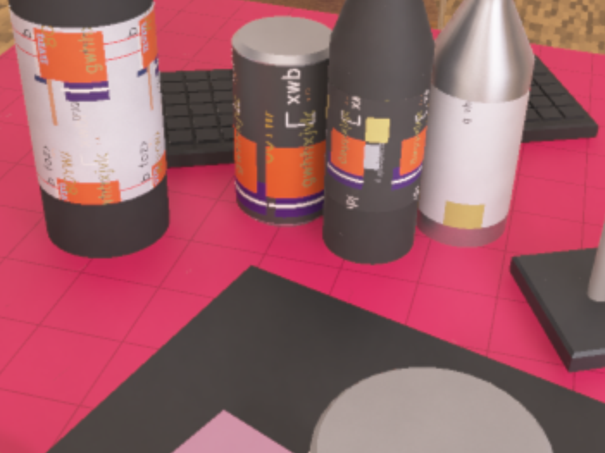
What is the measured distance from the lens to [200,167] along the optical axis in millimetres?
666

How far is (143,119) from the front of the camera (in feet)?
1.773

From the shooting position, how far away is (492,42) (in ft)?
1.703

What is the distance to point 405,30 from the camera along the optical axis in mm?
494

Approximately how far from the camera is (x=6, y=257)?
0.578 metres

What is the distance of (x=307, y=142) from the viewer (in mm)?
570

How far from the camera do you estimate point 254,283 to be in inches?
22.04
